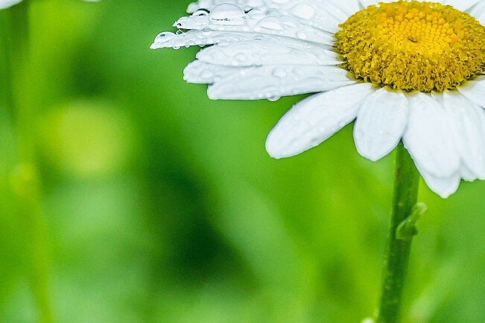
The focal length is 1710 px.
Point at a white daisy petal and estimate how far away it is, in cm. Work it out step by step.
Position in the image: (279, 82)
Edges: (208, 88), (351, 76)
Apparent size = √((351 - 208)² + (88 - 76)²) = 144 px
Real size ≈ 1.8 cm
Depth = focal length · real size / apparent size = 1710 · 1.8 / 144 = 21.4 cm
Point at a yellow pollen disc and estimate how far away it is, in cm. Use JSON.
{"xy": [415, 46], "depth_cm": 21.8}
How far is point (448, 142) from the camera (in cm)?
20.4
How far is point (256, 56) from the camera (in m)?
0.21
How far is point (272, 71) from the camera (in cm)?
21.1
